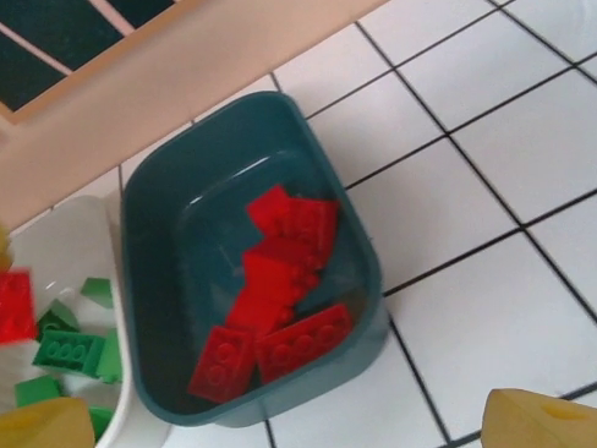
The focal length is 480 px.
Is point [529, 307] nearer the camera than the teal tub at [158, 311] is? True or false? true
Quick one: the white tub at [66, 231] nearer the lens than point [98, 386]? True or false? false
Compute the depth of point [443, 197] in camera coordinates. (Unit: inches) Point [443, 197] sits about 13.7 in away.
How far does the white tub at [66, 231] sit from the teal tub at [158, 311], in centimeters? Straight line: 15.8 cm.
